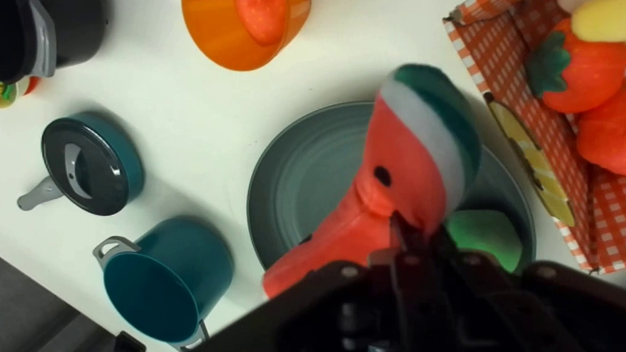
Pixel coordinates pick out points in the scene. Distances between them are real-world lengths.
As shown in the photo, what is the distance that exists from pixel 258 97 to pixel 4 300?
105.0 centimetres

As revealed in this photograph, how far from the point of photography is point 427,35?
328 millimetres

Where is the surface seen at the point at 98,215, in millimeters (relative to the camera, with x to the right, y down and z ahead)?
(-236, 44, 504)

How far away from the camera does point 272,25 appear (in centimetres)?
31.9

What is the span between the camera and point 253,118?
0.412 m

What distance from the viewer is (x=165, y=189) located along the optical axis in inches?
19.33

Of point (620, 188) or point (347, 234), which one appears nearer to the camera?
point (347, 234)

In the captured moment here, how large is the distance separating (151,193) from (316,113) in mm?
247

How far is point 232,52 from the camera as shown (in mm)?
322

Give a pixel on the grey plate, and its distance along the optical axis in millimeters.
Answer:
[299,176], 412 millimeters

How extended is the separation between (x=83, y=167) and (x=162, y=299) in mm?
167

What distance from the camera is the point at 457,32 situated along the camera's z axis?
232 millimetres

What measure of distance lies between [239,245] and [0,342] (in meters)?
0.929

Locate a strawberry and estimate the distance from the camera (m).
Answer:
(260, 11), 0.315 m

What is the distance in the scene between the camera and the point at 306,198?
1.380ft

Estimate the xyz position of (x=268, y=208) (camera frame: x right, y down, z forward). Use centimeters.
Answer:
(-4.2, 3.1, 42.8)

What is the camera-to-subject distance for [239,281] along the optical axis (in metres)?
0.517

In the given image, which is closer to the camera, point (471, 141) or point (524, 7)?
point (471, 141)

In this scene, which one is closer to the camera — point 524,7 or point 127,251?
point 524,7
